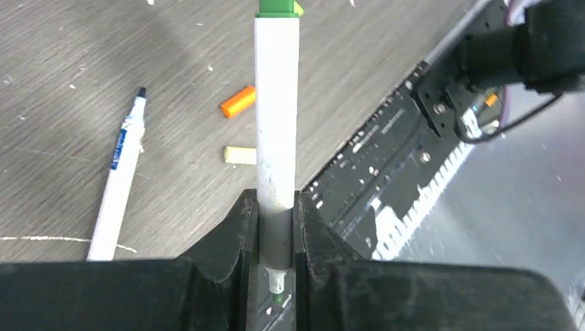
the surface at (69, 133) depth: 8.9in
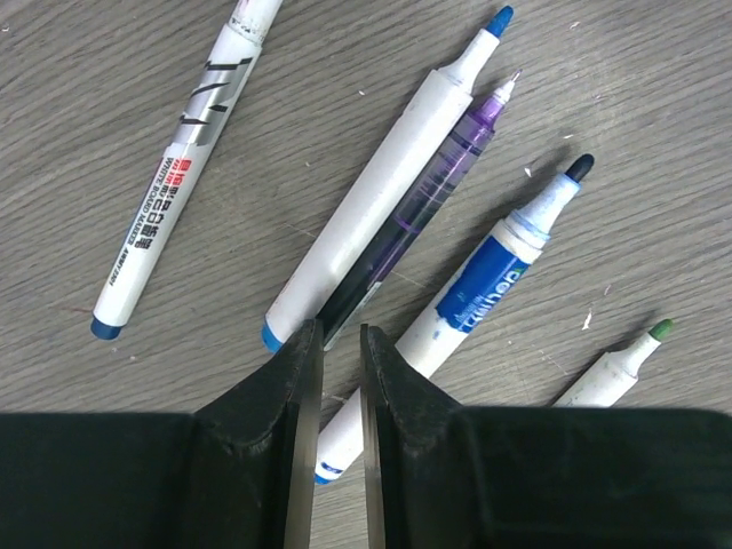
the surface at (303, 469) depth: 3.7in
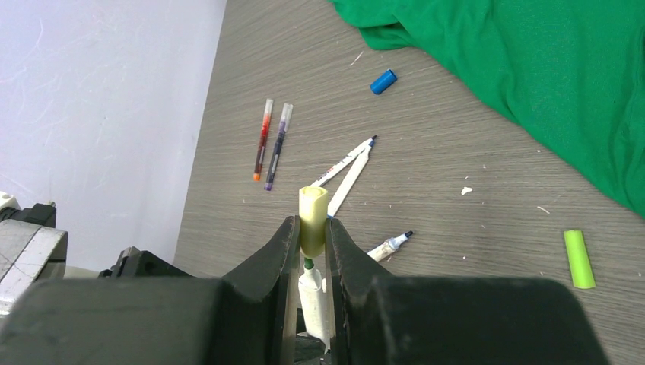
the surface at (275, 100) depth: 21.9in
